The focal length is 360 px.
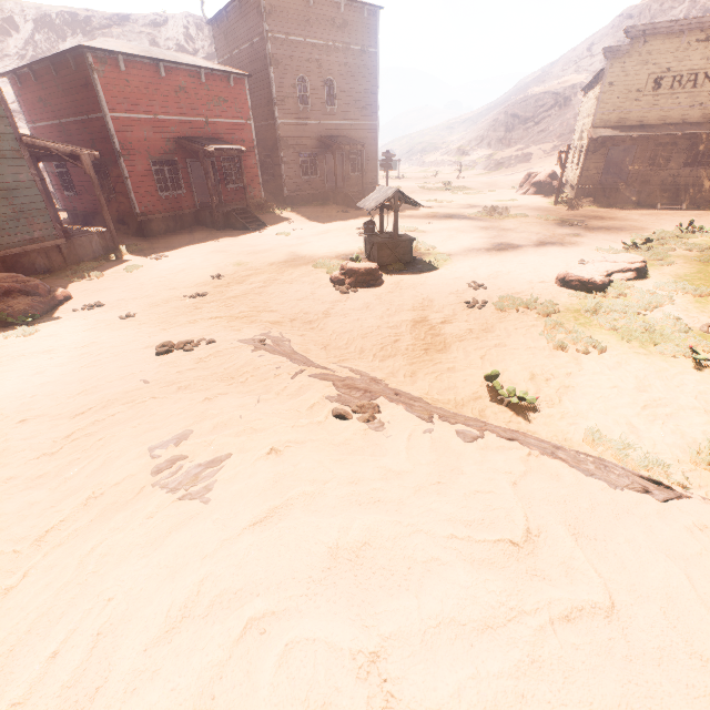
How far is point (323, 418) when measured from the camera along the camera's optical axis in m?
2.08

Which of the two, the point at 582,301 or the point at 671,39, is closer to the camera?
the point at 582,301

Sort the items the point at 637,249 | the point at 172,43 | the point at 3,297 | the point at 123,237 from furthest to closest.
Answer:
the point at 172,43 > the point at 123,237 > the point at 637,249 > the point at 3,297

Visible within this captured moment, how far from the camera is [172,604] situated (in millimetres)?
988

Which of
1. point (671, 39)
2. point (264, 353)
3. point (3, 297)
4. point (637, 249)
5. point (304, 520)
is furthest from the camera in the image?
point (671, 39)

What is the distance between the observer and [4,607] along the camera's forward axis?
4.26ft

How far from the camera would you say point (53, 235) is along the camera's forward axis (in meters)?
12.5

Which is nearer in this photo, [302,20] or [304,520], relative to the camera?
[304,520]

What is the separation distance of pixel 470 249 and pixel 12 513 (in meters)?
14.2

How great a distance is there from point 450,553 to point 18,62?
70010mm

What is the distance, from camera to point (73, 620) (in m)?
1.11

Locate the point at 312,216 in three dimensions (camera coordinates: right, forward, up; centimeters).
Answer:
(-248, 2062, 802)

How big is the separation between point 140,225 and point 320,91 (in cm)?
1418

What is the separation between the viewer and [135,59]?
49.1ft

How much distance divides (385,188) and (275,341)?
775cm

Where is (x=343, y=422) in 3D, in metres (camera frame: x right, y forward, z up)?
(-0.07, 2.02, -0.38)

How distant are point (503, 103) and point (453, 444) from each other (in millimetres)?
82361

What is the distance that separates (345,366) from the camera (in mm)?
6293

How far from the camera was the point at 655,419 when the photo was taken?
16.6ft

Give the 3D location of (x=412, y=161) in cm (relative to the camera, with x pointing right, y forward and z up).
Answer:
(1068, 6638, 3620)

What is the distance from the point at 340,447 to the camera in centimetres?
171

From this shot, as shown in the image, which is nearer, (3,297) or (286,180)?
(3,297)

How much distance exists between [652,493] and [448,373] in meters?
4.74
